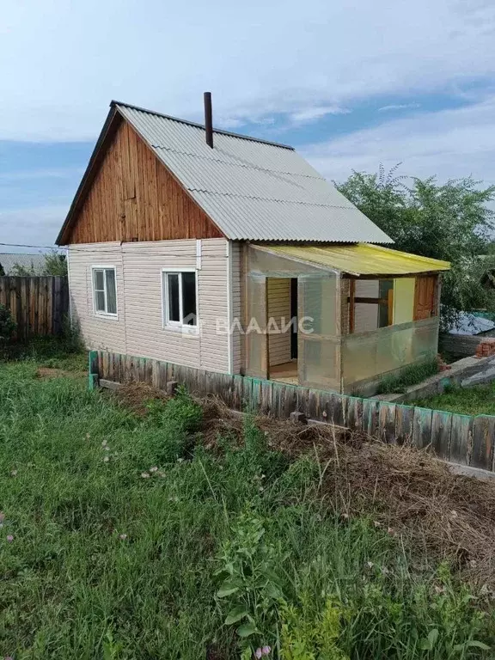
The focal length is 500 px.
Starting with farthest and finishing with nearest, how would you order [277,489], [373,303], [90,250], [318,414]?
[90,250] > [373,303] > [318,414] > [277,489]

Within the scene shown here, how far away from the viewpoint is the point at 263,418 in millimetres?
5844

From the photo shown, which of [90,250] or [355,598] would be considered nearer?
[355,598]

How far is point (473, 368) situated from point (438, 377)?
1.50 m

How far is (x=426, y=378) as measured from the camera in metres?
10.1

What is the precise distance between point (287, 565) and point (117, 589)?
1116 millimetres

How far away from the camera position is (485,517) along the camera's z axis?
3980 mm

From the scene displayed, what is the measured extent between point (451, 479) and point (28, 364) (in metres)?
9.77

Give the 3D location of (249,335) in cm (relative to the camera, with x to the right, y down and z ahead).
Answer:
(4, 11, 965)

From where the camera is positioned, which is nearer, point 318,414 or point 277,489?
point 277,489

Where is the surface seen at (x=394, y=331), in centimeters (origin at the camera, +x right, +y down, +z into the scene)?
(281, 2, 944)

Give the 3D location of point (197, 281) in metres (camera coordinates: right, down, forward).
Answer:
(-1.02, -0.99, 10.09)

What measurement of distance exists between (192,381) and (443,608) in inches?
186

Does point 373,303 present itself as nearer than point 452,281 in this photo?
Yes

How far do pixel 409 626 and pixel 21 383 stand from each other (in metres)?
7.24

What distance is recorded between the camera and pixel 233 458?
4.88 m

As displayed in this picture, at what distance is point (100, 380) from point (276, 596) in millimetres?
5965

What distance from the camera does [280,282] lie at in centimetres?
1076

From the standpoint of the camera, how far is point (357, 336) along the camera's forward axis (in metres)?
8.38

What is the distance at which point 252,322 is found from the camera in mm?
9562

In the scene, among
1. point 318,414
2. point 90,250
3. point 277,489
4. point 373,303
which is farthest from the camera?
point 90,250

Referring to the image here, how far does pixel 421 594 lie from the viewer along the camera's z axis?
109 inches

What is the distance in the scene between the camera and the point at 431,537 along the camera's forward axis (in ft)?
12.3
